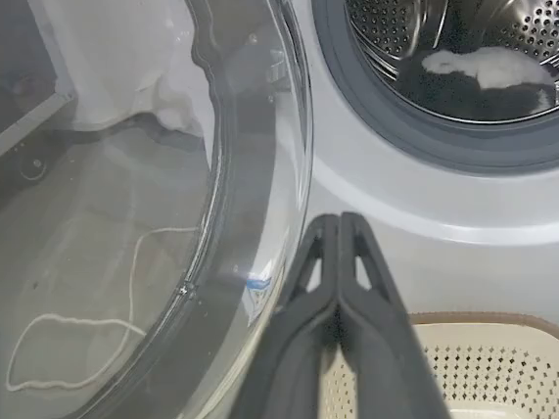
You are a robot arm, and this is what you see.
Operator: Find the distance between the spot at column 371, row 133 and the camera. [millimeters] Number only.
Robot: 480
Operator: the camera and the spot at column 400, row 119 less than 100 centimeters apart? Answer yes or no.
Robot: yes
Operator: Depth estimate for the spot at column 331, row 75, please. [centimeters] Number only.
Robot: 45.6
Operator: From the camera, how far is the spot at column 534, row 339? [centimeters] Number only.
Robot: 51.2
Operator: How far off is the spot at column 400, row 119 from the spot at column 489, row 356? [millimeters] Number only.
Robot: 308
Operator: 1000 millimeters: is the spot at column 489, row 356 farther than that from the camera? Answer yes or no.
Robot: no
